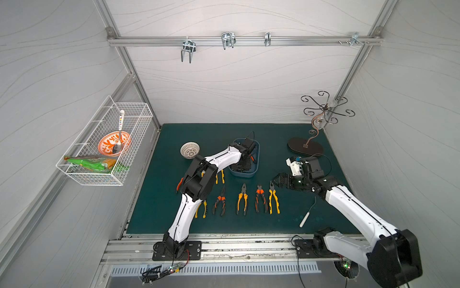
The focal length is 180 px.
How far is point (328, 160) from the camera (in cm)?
64.6
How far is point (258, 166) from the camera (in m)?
0.953
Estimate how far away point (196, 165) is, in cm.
59.2
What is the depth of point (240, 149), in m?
0.754
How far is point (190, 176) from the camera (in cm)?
58.9
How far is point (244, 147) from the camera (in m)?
0.767
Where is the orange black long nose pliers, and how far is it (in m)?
(220, 198), 0.885 m
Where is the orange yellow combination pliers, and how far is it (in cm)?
(243, 193), 90.9 cm
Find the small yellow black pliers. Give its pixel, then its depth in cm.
(272, 191), 91.4 cm
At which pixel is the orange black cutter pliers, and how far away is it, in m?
(260, 191), 0.912 m
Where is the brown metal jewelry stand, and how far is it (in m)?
(298, 145), 1.110 m
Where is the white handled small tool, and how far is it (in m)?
(307, 213), 0.840 m
